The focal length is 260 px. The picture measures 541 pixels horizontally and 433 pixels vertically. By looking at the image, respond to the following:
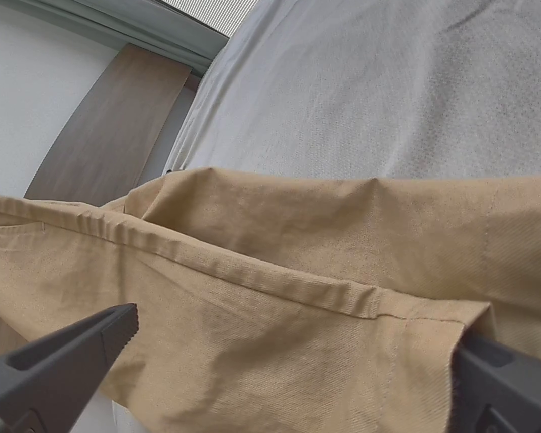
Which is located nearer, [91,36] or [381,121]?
[381,121]

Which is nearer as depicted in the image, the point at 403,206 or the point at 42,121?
the point at 403,206

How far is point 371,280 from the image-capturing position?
4.16 inches

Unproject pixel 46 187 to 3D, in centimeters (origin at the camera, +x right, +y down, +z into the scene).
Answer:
(-84.3, -8.2, 77.7)

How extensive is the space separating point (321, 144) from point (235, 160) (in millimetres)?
169

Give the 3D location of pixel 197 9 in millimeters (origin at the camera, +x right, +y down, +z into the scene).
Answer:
(-347, -974, 974)

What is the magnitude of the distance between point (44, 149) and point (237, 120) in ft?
3.262

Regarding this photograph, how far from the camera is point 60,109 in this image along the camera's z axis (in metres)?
0.883

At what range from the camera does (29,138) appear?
0.793 meters

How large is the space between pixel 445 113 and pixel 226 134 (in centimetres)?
34.2

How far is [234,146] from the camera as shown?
33.8 centimetres

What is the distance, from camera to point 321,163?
0.546 ft

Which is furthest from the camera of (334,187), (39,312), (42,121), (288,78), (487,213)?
(42,121)

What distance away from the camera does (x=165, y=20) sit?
934mm

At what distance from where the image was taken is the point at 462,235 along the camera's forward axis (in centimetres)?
7.5

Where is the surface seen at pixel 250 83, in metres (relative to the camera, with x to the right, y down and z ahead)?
(-0.032, -0.211, 0.380)

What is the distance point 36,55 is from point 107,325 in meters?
1.564

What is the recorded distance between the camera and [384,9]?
0.471 feet

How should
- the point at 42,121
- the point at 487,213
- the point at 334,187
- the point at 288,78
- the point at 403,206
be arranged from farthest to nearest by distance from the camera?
the point at 42,121 > the point at 288,78 > the point at 334,187 > the point at 403,206 > the point at 487,213

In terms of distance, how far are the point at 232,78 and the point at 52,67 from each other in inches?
43.89

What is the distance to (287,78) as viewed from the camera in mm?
257

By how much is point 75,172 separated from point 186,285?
3.396ft
